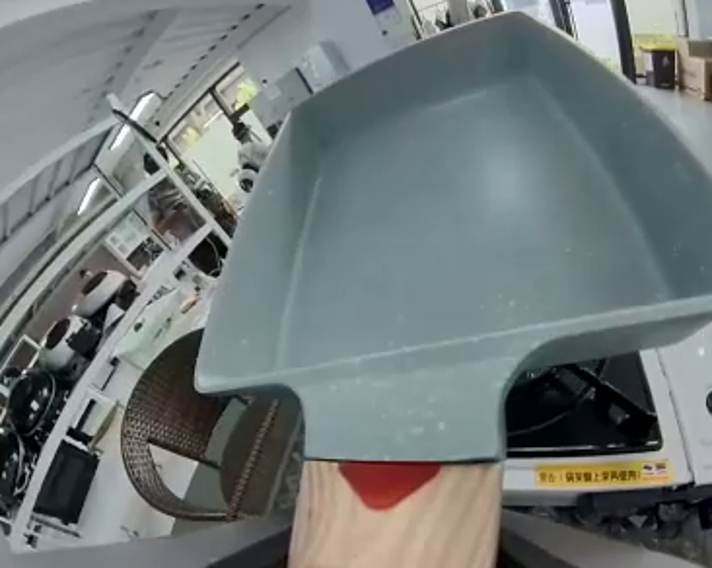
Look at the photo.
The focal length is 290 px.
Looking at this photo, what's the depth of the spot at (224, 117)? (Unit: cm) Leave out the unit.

486.1

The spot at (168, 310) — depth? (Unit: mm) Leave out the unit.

2157

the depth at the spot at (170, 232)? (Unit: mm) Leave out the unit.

2222

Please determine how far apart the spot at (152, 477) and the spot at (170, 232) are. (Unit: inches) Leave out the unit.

82.4

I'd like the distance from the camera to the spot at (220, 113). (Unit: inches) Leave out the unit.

190.4

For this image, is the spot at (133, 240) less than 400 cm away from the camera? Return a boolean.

false

